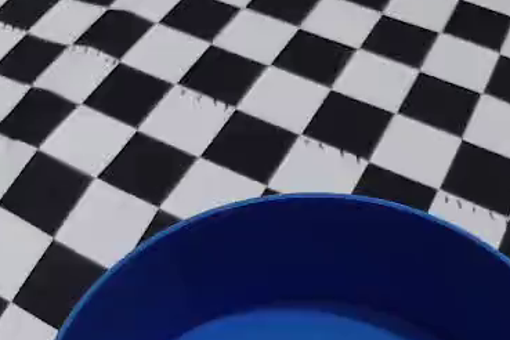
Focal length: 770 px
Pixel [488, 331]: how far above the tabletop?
1.7cm
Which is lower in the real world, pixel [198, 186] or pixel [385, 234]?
pixel [198, 186]
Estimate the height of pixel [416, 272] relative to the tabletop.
2.1cm
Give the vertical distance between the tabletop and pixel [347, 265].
1.6cm
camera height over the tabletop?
15.3cm
